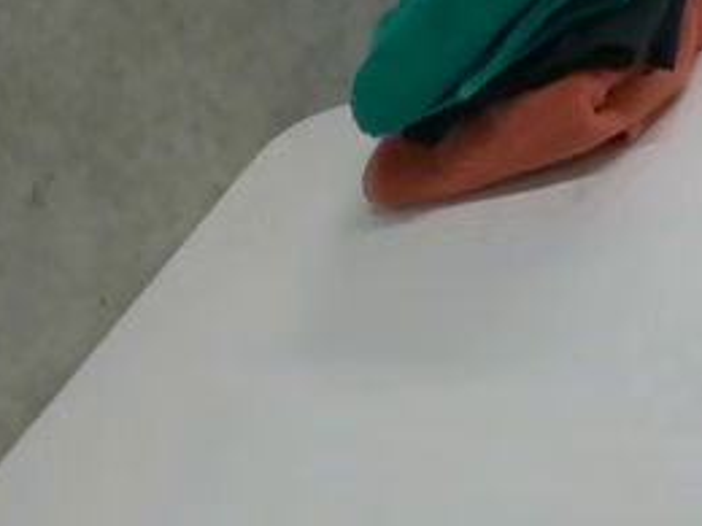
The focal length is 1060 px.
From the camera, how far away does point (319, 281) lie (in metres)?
0.659

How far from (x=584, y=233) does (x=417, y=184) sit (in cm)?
13.5

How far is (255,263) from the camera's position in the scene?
739 millimetres

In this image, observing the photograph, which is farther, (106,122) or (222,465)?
(106,122)

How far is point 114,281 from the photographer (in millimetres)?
805

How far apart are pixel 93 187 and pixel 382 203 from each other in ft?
0.812

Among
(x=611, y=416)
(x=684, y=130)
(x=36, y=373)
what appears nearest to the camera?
(x=611, y=416)

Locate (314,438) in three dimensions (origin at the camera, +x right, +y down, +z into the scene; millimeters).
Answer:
(-15, 83, 534)

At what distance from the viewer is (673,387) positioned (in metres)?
0.409

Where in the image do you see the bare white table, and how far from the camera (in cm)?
[476, 494], 43.1 cm

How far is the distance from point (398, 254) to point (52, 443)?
9.62 inches

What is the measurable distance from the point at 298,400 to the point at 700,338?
226mm

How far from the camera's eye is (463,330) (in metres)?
0.528

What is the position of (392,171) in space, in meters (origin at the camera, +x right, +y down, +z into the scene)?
(0.026, -0.056, 0.652)

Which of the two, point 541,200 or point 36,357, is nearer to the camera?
point 541,200

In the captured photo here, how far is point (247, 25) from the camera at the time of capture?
3.068 feet

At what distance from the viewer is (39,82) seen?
2.557ft

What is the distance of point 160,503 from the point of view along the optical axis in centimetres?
57.0
